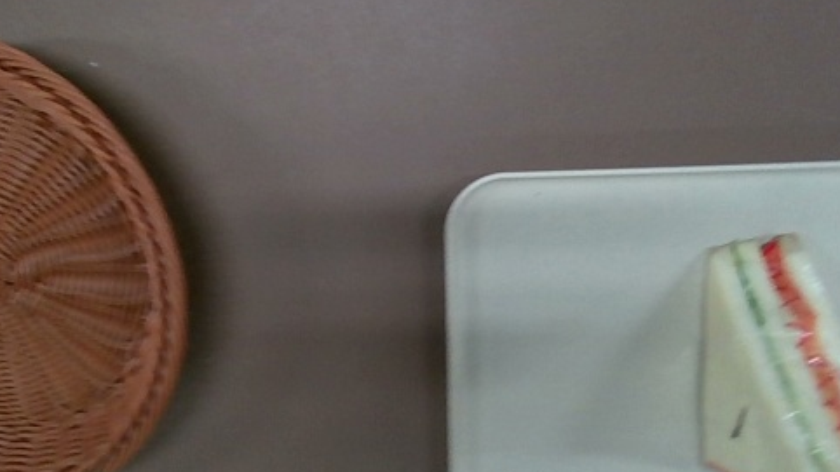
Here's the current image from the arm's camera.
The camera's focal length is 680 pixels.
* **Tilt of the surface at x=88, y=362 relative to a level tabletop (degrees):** 4
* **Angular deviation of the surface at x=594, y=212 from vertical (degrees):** 90
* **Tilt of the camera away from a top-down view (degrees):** 11
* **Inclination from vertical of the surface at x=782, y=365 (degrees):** 44
